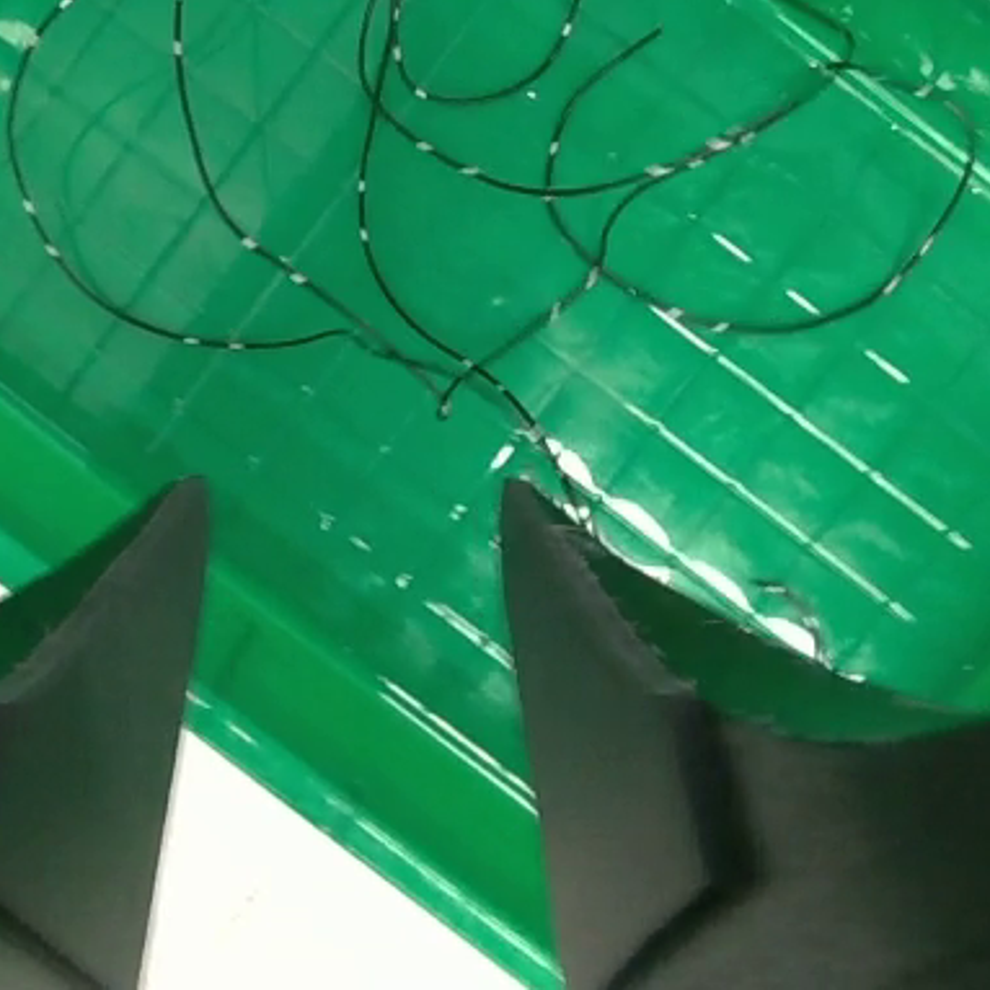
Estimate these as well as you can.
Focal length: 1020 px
### Say whether the arm needs to shift left or right to align with the green tray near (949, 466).
Right

### What's the camera's distance to the green tray?
27.6 centimetres

